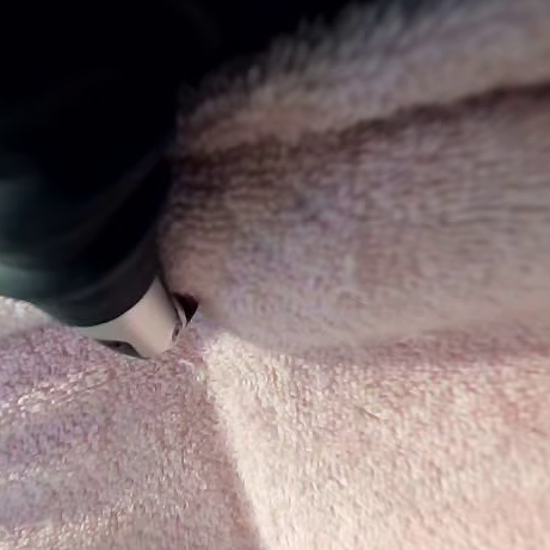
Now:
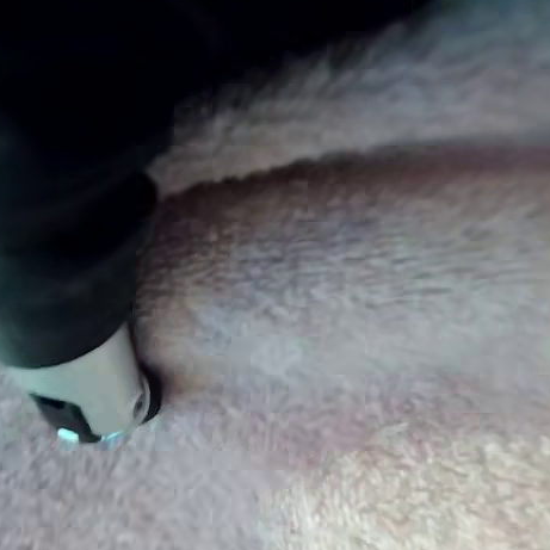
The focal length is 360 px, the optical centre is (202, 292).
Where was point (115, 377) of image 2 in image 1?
moved
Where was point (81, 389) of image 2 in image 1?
moved
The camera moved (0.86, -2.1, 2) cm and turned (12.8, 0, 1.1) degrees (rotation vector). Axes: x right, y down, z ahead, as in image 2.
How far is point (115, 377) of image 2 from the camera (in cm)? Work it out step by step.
Match in image 1: it moved, so can't triangulate
Depth ≈ 8.6 cm
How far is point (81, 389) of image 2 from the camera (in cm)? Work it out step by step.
Match in image 1: it moved, so can't triangulate
Depth ≈ 8.3 cm
